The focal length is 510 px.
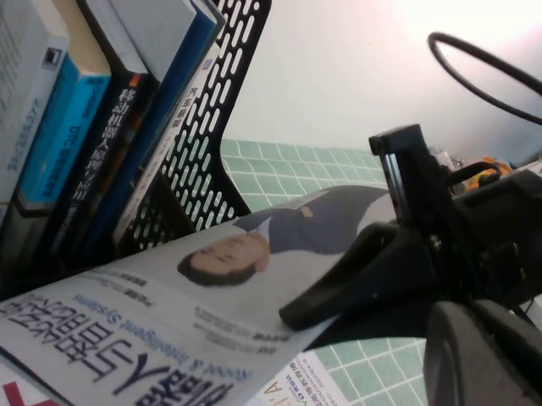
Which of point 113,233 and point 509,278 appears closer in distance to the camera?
point 509,278

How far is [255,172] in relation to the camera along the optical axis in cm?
76.2

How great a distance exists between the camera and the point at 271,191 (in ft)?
2.463

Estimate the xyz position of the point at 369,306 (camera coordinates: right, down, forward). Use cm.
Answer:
(4.3, 4.4, 22.9)

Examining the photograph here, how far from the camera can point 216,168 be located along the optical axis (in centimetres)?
54.7

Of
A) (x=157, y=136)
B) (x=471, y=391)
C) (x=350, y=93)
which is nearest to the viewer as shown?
(x=471, y=391)

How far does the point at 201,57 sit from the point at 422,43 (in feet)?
2.109

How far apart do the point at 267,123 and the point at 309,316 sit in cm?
61.4

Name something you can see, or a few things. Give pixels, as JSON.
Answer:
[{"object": "book", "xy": [212, 263]}]

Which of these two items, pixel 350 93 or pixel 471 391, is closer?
pixel 471 391

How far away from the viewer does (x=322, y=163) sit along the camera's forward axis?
90.3 centimetres

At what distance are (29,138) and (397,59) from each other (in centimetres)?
66.3

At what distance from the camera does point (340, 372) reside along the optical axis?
0.568 meters

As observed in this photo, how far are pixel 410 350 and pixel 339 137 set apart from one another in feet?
1.406

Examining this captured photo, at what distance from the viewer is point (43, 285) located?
1.129 ft

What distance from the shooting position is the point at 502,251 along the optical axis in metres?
0.244

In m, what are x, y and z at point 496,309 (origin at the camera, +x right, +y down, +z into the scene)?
(0.046, 0.021, 0.108)

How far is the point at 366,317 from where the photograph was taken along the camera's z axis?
228 mm
